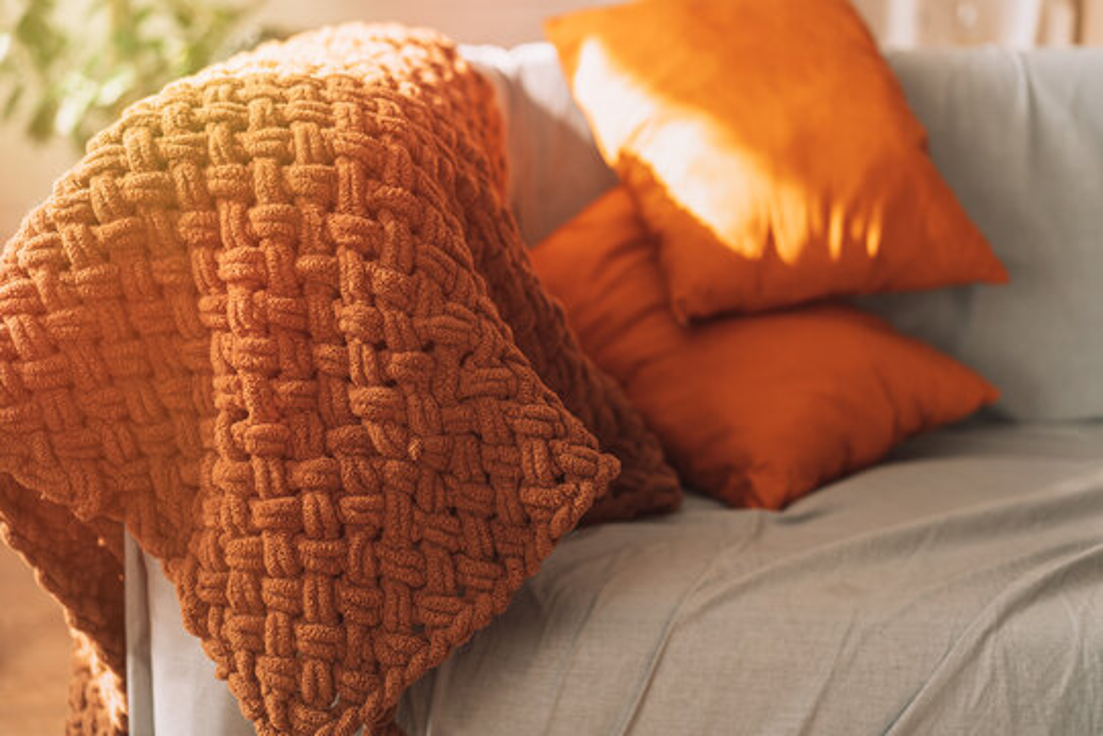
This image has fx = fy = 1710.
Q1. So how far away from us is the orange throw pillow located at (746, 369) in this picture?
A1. ~160 centimetres

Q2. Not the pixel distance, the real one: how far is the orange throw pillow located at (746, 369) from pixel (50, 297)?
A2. ~65 centimetres

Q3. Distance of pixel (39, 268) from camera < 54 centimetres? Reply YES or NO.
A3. NO

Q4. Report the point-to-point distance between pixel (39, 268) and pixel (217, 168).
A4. ~15 centimetres

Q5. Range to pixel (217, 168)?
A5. ~128 centimetres

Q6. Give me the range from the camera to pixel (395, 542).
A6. ~127 centimetres

